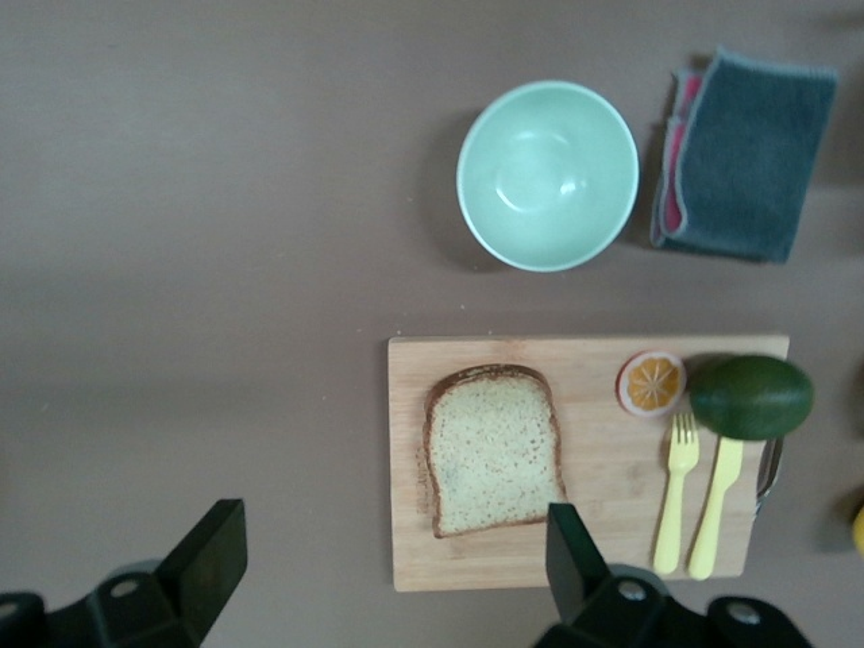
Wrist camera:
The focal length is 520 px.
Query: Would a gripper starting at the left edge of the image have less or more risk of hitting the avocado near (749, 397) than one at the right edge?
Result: less
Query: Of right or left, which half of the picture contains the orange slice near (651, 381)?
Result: right
